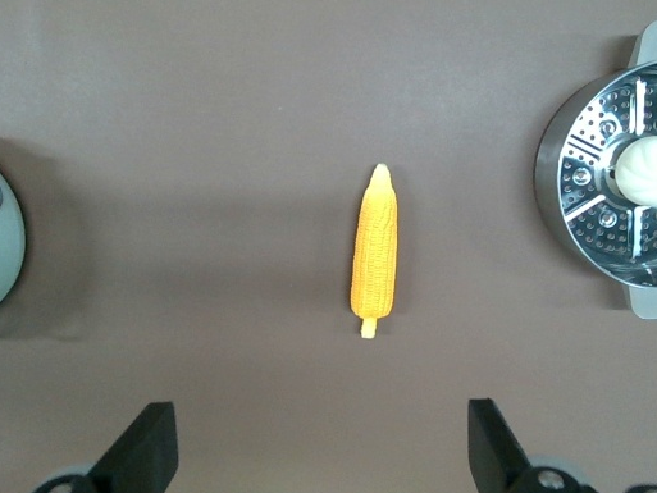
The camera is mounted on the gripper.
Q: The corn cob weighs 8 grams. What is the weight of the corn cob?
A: 8 grams.
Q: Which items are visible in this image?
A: A corn cob, a perforated metal container holding a white object, part of a pale rounded object, and two dark gripper fingers.
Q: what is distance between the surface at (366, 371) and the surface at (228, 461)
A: 231 millimeters
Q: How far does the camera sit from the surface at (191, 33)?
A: 575 millimeters
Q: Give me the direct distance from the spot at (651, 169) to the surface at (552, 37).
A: 182 millimeters
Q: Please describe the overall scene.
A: A yellow corn cob lies near the centre of a plain grey-brown surface. A round metal container with perforations and a white object inside is partly visible at the right, while the edge of a pale rounded object appears at the left. Two dark gripper fingers extend into view from the bottom.
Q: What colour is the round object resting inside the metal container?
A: White.
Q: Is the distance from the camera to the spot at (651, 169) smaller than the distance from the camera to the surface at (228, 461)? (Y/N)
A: Y
